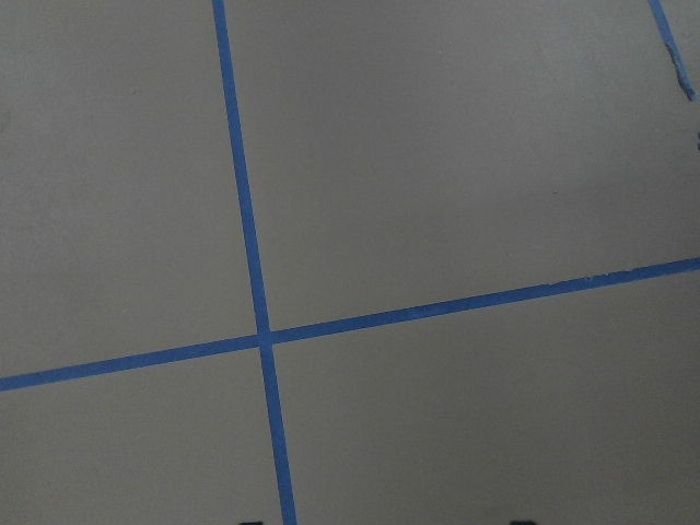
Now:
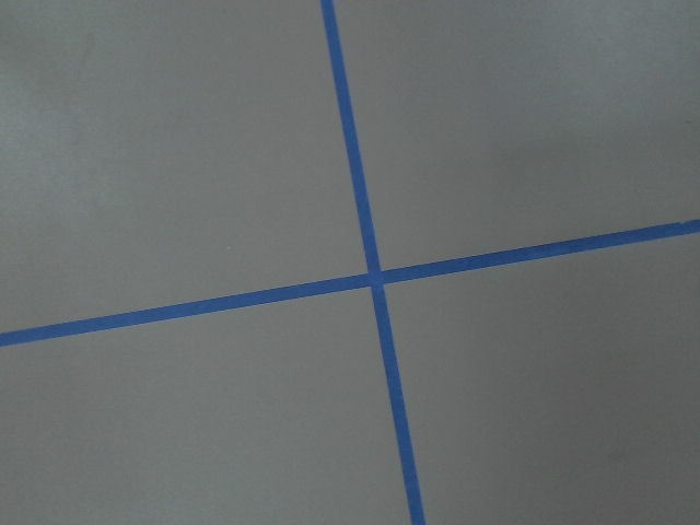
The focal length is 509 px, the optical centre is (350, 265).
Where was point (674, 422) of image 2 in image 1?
[550, 477]
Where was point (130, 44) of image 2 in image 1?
[43, 121]
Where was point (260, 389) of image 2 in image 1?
[147, 451]
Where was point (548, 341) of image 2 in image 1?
[428, 398]
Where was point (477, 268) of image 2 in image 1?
[361, 328]
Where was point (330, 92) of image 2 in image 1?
[228, 165]
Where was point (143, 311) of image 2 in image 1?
[36, 373]
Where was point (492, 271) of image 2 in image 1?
[375, 331]
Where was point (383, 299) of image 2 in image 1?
[271, 359]
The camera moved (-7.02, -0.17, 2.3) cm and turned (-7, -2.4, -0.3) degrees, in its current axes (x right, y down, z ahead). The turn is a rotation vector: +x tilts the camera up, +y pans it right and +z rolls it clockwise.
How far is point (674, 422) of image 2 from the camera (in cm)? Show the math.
Match in image 1: (550, 477)
Lens distortion: small
Without the rotation = (550, 477) rotated by (7, 2.4, 0.3) degrees = (565, 411)
Parallax in x = 565 - 674 = -109 px
Pixels from centre = 565 - 350 = 215 px
Depth = (focal length · move right - pixels from centre · move ahead) / parallax = (509 · (-7.02) - 215 · 2.3) / (-109) = (-3573.18 - 494.5) / (-109) = -4067.68 / (-109) = 37.3 cm
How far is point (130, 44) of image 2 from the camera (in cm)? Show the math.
Match in image 1: (43, 121)
Lens distortion: small
Without the rotation = (43, 121) rotated by (7, 2.4, 0.3) degrees = (60, 54)
Parallax in x = 60 - 130 = -70 px
Pixels from centre = 60 - 350 = -290 px
Depth = (focal length · move right - pixels from centre · move ahead) / parallax = (509 · (-7.02) - (-290) · 2.3) / (-70) = (-3573.18 - (-667)) / (-70) = -2906.18 / (-70) = 41.5 cm
